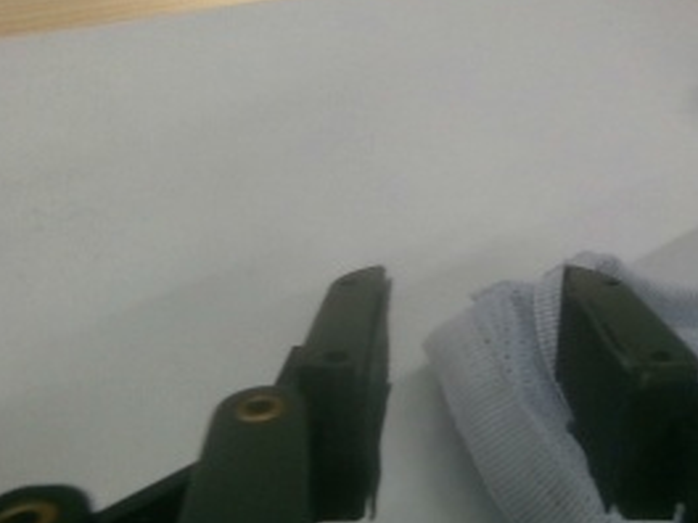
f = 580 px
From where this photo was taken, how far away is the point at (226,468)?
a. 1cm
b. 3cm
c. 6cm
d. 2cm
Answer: c.
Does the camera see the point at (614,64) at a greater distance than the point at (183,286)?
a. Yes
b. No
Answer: a.
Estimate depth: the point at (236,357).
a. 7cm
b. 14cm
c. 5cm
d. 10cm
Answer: b.
